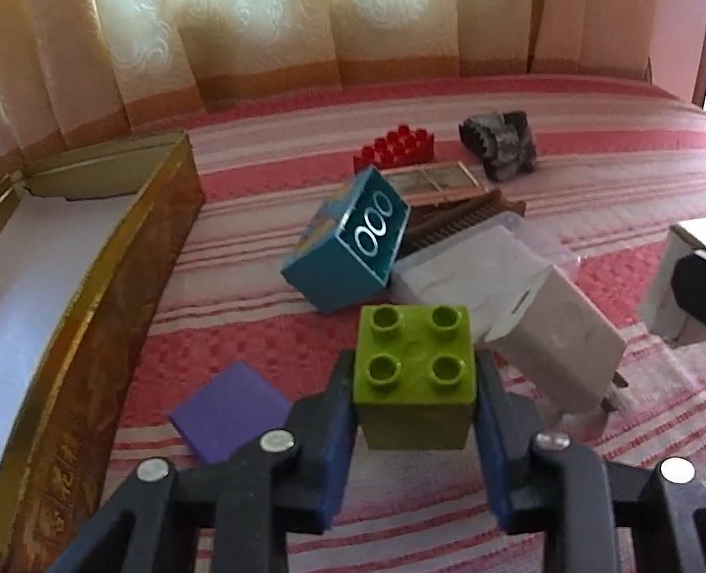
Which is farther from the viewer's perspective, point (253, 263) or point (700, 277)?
point (253, 263)

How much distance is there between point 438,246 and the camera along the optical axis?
0.624ft

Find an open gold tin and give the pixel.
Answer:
(43,329)

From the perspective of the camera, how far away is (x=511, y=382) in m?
0.161

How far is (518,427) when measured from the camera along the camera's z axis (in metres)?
0.081

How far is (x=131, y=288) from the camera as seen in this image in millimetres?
184

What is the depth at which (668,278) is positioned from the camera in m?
0.105

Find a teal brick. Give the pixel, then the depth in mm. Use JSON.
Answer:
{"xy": [348, 247], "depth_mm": 166}

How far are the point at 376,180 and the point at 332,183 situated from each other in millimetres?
93

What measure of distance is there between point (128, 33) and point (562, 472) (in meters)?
0.488

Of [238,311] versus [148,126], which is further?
[148,126]

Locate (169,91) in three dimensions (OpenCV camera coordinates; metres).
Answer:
(-0.214, -0.211, 0.403)

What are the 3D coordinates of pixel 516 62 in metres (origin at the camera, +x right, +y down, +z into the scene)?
(0.211, -0.298, 0.468)

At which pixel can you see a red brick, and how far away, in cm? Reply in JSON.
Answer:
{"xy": [396, 148], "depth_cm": 28.1}

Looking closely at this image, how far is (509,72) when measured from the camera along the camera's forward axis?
0.479 m

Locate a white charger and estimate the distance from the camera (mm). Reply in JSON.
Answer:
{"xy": [553, 336], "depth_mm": 133}

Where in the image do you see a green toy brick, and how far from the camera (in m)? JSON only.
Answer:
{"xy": [414, 378], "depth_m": 0.101}

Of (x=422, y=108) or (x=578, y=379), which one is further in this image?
(x=422, y=108)

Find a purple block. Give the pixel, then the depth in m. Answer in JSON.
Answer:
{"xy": [228, 411], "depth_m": 0.141}

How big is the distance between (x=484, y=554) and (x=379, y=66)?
1.595 ft

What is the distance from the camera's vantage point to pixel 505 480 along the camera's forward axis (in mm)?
70

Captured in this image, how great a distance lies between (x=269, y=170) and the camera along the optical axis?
0.318m

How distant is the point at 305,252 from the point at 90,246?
18.1cm
